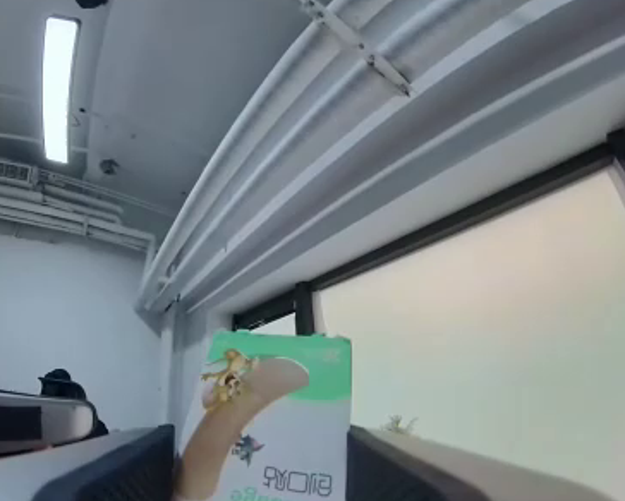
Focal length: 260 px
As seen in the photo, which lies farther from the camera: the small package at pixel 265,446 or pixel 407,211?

Pixel 407,211.

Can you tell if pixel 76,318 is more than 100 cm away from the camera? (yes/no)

Yes.

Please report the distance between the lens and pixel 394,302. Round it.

About 124 cm.

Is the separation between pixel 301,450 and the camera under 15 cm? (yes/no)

Yes.

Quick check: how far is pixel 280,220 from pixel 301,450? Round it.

About 142 cm.

